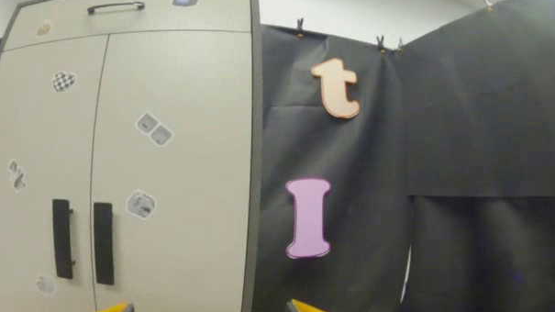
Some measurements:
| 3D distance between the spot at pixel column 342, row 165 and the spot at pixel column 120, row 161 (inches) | 32.8 |
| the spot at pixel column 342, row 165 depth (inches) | 42.6 |
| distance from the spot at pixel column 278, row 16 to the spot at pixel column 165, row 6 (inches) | 31.6 |
